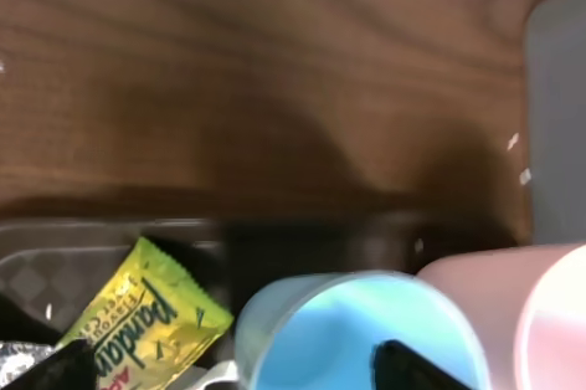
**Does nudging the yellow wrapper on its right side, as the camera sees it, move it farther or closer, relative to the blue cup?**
farther

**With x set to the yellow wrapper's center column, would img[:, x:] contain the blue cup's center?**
yes

